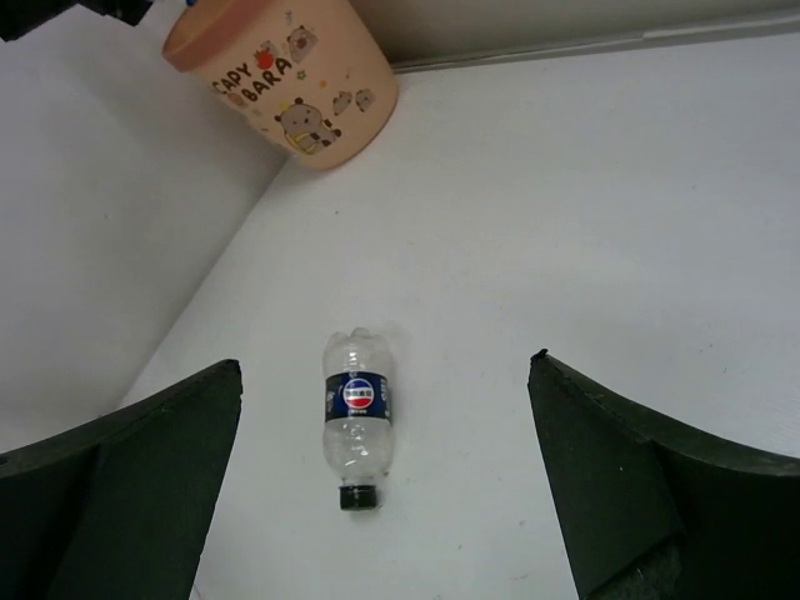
(1) What is the current distance between the fingertips and the bottle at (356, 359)? Answer in centimetres. No need to be exact. Tell me briefly.
Solution: Around 30cm, I'd say.
